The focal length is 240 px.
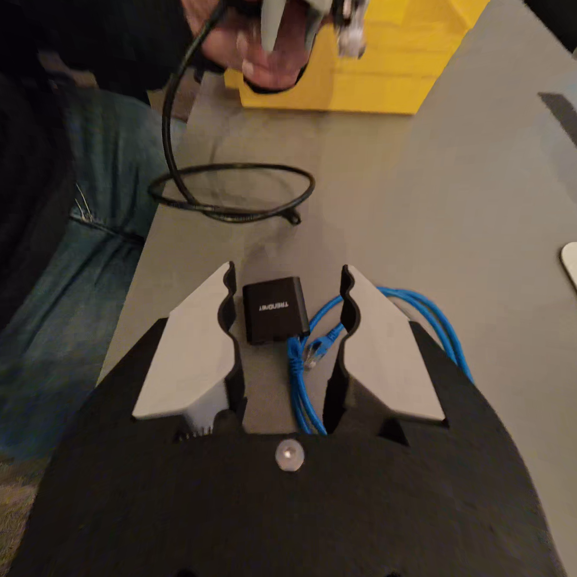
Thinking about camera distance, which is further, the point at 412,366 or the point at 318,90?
the point at 318,90

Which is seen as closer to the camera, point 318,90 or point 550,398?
point 550,398

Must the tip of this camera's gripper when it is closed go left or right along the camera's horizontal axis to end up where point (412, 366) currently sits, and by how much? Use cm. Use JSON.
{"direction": "right", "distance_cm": 3.7}

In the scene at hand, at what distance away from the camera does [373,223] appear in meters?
0.279

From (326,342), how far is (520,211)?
1.003 feet

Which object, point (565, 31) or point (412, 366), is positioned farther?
point (565, 31)

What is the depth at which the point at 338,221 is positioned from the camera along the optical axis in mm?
278

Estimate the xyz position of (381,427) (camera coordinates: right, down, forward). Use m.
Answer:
(0.025, 0.037, 0.065)

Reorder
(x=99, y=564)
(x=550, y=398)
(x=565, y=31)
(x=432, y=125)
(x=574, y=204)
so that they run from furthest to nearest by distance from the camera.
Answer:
1. (x=565, y=31)
2. (x=432, y=125)
3. (x=574, y=204)
4. (x=550, y=398)
5. (x=99, y=564)

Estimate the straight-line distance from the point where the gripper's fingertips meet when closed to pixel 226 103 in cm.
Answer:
34.7

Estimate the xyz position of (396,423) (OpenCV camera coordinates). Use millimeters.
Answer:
(27, 34, 61)

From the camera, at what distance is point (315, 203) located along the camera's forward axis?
11.32 inches

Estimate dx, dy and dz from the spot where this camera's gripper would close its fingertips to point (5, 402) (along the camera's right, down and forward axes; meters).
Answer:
(-0.263, 0.120, 0.072)

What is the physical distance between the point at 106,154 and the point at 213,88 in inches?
7.67

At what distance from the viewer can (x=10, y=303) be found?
0.227 metres

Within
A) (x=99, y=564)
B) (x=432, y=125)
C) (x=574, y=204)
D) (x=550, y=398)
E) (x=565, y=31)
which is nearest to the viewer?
(x=99, y=564)

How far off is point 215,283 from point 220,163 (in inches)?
9.56

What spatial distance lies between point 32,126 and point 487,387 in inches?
19.94

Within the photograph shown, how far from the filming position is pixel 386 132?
35.4 centimetres

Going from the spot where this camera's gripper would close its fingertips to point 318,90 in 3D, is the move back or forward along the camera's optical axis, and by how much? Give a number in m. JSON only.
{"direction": "forward", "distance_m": 0.182}

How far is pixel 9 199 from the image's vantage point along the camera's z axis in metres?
0.220

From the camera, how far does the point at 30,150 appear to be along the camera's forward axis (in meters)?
0.241

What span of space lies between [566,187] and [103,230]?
1.959ft

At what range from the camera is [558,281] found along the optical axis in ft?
0.848

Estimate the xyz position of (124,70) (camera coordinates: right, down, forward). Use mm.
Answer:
(-172, -229, 254)

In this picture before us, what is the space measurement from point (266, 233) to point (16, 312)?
25.1cm

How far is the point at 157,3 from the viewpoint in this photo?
0.205 metres
